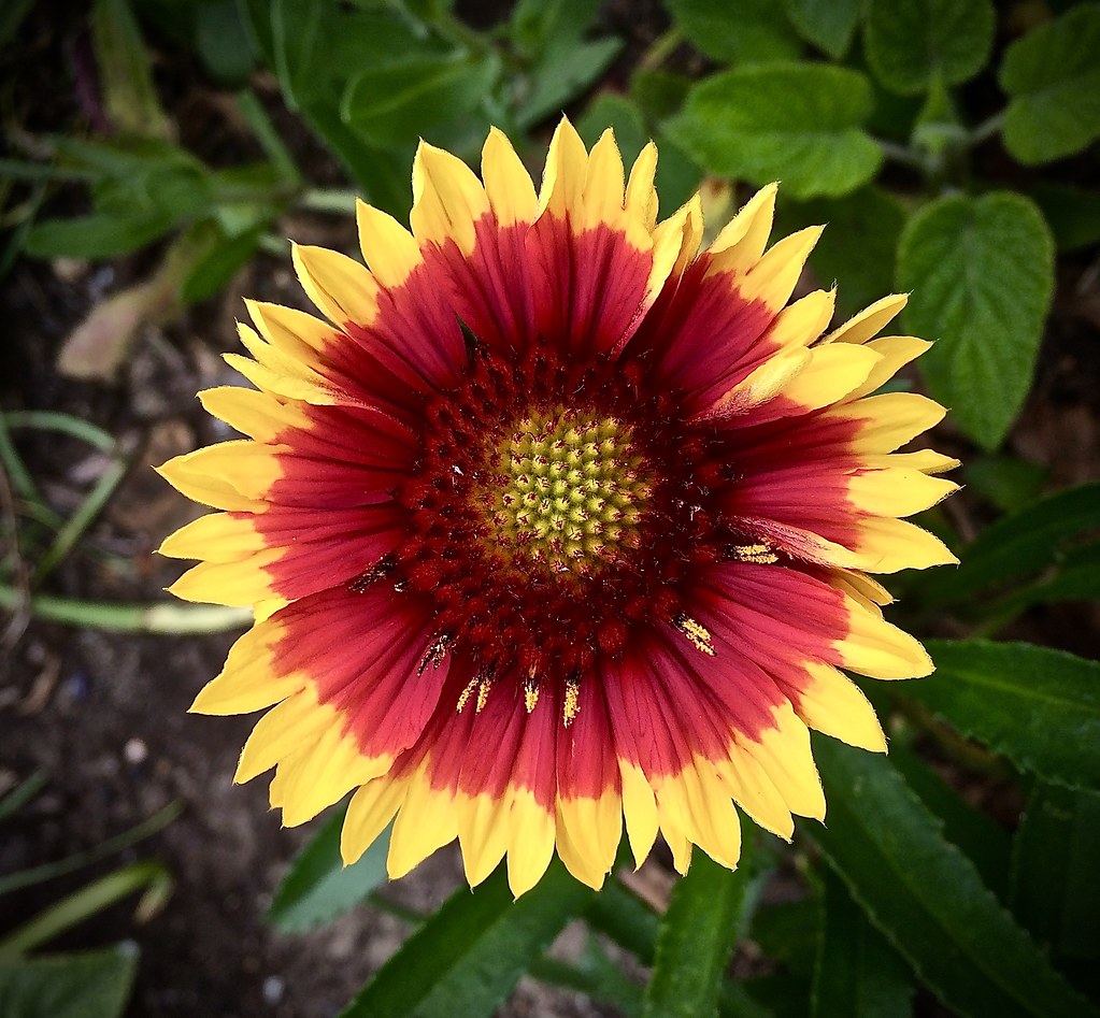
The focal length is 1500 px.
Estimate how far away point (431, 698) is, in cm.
12.9
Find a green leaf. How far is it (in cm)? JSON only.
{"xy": [979, 303], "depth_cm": 16.2}
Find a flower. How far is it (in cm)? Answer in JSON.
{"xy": [558, 521], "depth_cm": 13.2}
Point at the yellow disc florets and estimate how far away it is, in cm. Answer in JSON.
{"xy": [567, 490], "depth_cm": 13.2}
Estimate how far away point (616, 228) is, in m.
0.121
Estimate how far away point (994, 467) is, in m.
0.186
